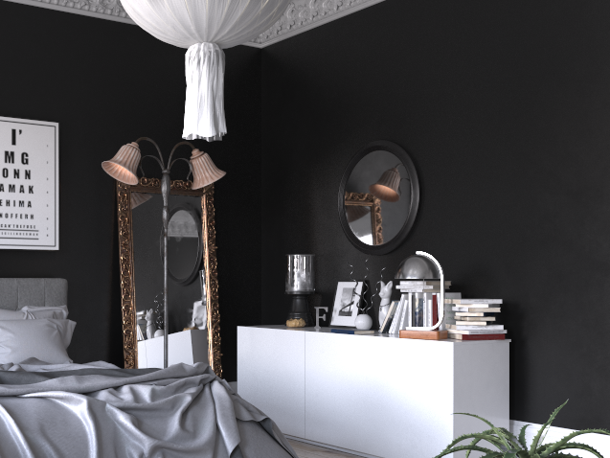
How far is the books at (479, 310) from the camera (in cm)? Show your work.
Edges: (452, 310), (500, 311)
Real size ~ 32.2 cm
Size in the image = sqrt((500 - 452)**2 + (311 - 310)**2) = 48 px
Focal length ~ 850 px
Depth = focal length * real size / size in the image = 850 * 32.2 / 48 = 570.2 cm
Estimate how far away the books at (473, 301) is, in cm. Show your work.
Edges: (444, 301), (502, 302)
Real size ~ 39.1 cm
Size in the image = sqrt((502 - 444)**2 + (302 - 301)**2) = 58 px
Depth = focal length * real size / size in the image = 850 * 39.1 / 58 = 573.0 cm
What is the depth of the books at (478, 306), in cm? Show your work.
Edges: (452, 307), (499, 305)
Real size ~ 31.8 cm
Size in the image = sqrt((499 - 452)**2 + (307 - 305)**2) = 47 px
Depth = focal length * real size / size in the image = 850 * 31.8 / 47 = 575.1 cm
